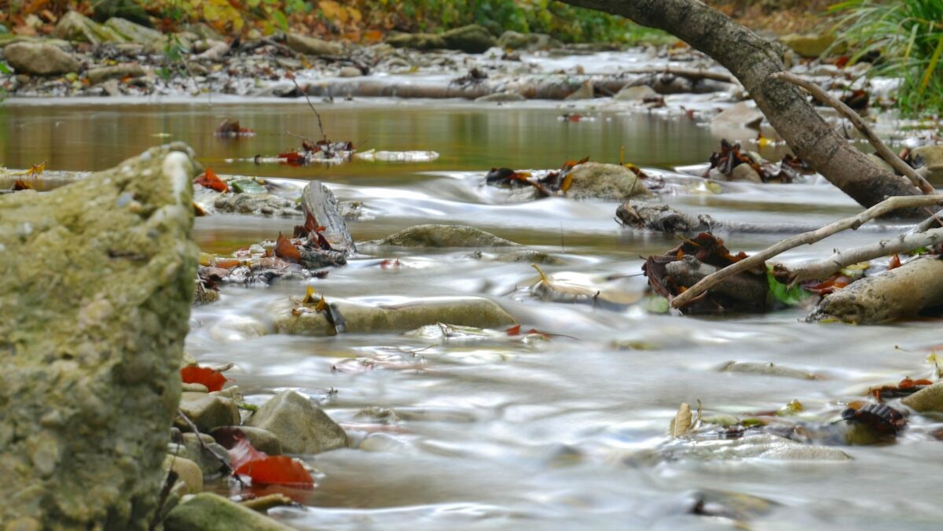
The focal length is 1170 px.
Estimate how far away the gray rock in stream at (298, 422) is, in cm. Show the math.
Edge pixels: (276, 393), (345, 447)
Actual span ≈ 18.7 cm
Span in the image = √((345 − 276)² + (447 − 393)²) = 88 px
Depth = focal length × actual span / span in the image = 1170 × 18.7 / 88 = 248.6 cm
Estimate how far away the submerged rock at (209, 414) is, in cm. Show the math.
Edge pixels: (179, 410), (240, 412)
Actual span ≈ 12.5 cm
Span in the image = √((240 − 179)² + (412 − 410)²) = 61 px
Depth = focal length × actual span / span in the image = 1170 × 12.5 / 61 = 239.8 cm
